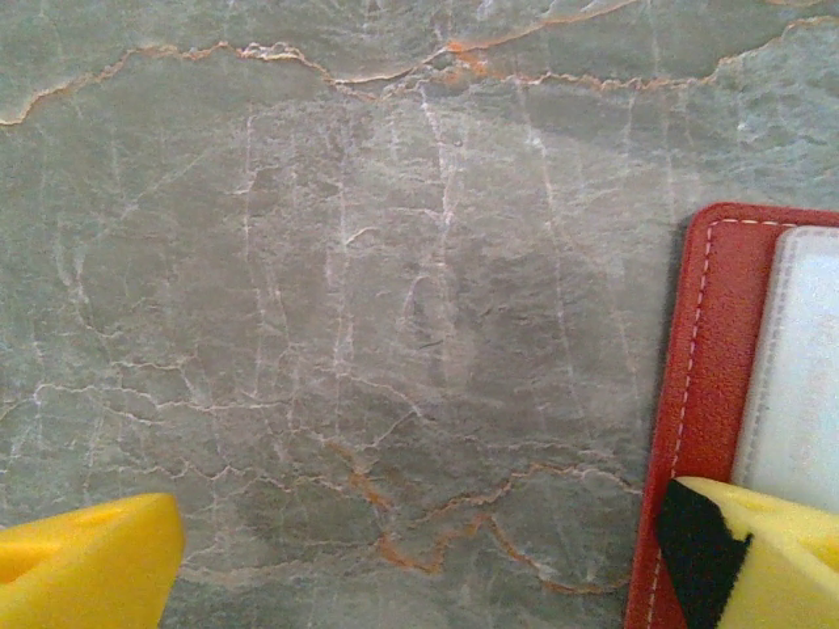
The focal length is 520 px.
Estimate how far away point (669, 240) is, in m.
0.096
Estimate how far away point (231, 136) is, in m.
0.113
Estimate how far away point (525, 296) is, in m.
0.101
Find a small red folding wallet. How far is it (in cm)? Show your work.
Location: (729, 245)
Edges: (633, 566), (770, 208)
Size in the image = √((770 − 633)² + (566 − 208)²) = 383 px
Physical size ≈ 7.1 cm
Depth = focal length × physical size ÷ size in the image = 520 × 7.1 ÷ 383 = 9.6 cm
